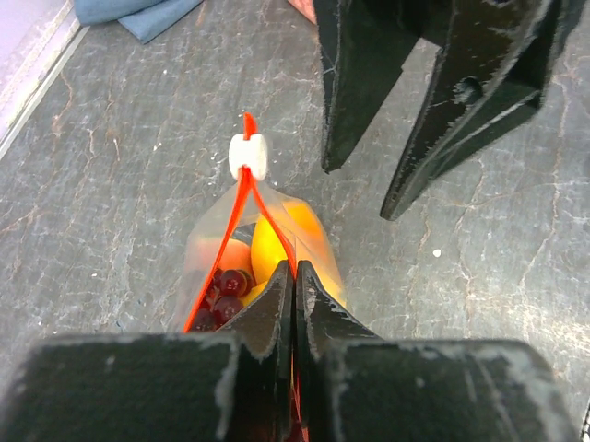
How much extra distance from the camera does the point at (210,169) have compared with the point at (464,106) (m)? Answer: Approximately 0.297 m.
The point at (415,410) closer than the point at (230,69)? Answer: Yes.
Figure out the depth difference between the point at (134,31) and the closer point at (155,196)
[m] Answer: Approximately 0.066 m.
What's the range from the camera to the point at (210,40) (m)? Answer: Approximately 0.464 m.
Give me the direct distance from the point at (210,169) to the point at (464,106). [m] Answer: Approximately 0.335 m.
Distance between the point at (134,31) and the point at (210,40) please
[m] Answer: Approximately 0.110 m.
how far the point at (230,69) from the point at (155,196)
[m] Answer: Approximately 0.182 m.
